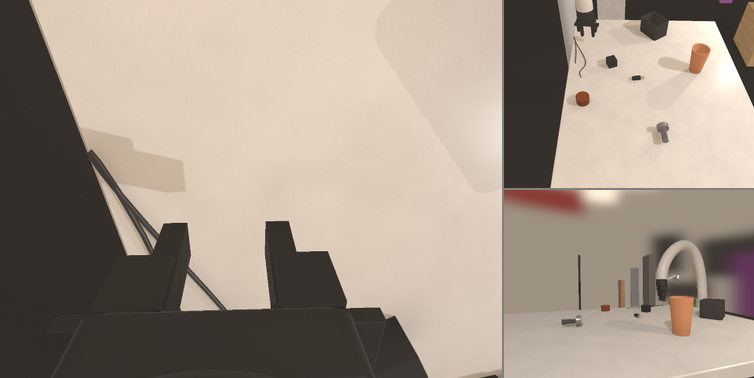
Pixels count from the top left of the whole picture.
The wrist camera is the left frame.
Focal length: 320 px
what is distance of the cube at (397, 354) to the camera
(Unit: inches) 8.3 in
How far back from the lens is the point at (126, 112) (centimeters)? 15.3 cm
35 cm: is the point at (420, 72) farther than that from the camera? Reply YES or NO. NO
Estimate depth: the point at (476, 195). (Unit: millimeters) 188 mm
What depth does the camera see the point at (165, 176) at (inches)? 6.7 in
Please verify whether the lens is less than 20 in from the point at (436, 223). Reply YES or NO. YES
